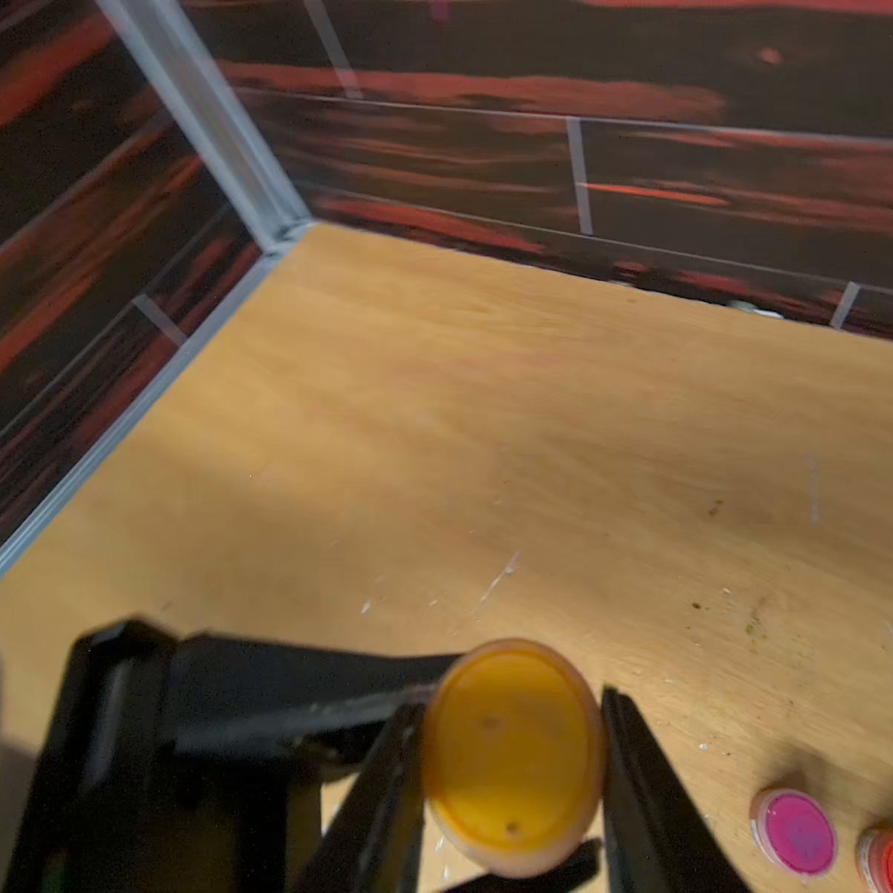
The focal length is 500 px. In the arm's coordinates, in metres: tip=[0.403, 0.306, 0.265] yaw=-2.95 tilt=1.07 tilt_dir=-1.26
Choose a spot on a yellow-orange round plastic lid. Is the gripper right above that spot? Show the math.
Yellow-orange round plastic lid: at (510, 760)
Spot straight below the gripper: (499, 727)
Error right in the image ≈ 0.004 m
Error up in the image ≈ -0.006 m
Image right, in the arm's axes = (cos(yaw), sin(yaw)) = (cos(-2.95), sin(-2.95)) = (-0.982, -0.190)
Image up, in the arm's axes = (-sin(yaw), cos(yaw)) = (0.190, -0.982)
Move = error right × image right + error up × image up = 0.004 × (-0.982, -0.190) + (-0.006) × (0.190, -0.982) = (-0.005, 0.005) m
Goal = tip + move = (0.403, 0.306) + (-0.005, 0.005) = (0.398, 0.311) m
Distance to move = √((-0.005)² + 0.005²) = 0.007 m
Lined up (within 0.02 m)? 0.007 < 0.02, so yes
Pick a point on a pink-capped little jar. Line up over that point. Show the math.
Pink-capped little jar: at (792, 830)
Spot straight below the gripper: (499, 727)
Error right in the image ≈ 0.098 m
Error up in the image ≈ -0.020 m
Image right, in the arm's axes = (cos(yaw), sin(yaw)) = (cos(-2.95), sin(-2.95)) = (-0.982, -0.190)
Image up, in the arm's axes = (-sin(yaw), cos(yaw)) = (0.190, -0.982)
Move = error right × image right + error up × image up = 0.098 × (-0.982, -0.190) + (-0.020) × (0.190, -0.982) = (-0.100, 0.001) m
Goal = tip + move = (0.403, 0.306) + (-0.100, 0.001) = (0.303, 0.307) m
Distance to move = √((-0.100)² + 0.001²) = 0.100 m
Lined up already (within 0.02 m)? 0.100 ≥ 0.02, so no
